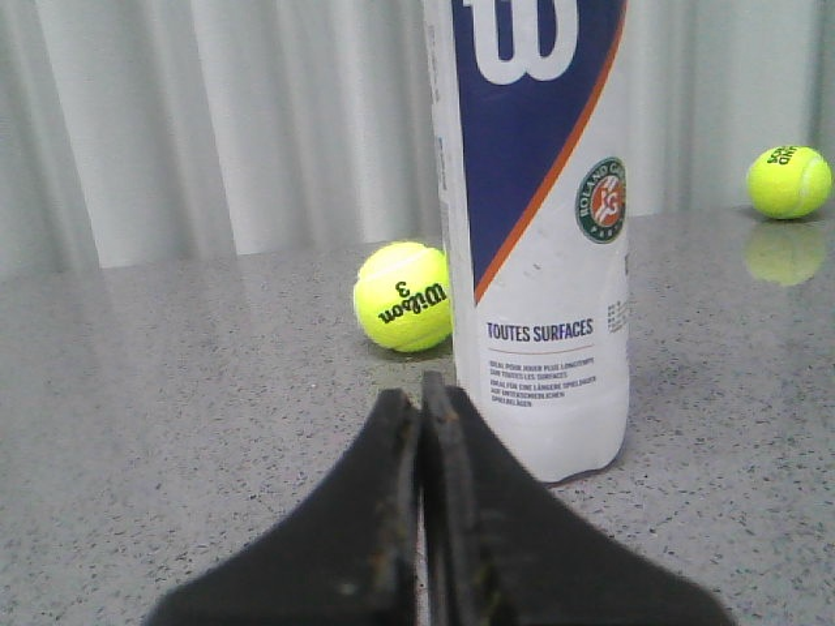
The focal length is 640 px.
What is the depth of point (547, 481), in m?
0.262
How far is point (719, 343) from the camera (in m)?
0.364
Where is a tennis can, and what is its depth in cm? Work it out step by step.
Location: (538, 249)
Endpoints: (445, 242), (626, 241)
Size in pixels = √((626 − 445)² + (242 − 241)²) = 181 px
True size ≈ 6.7 cm
Depth = focal length × true size / size in pixels = 640 × 6.7 / 181 = 23.7 cm
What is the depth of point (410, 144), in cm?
64.4
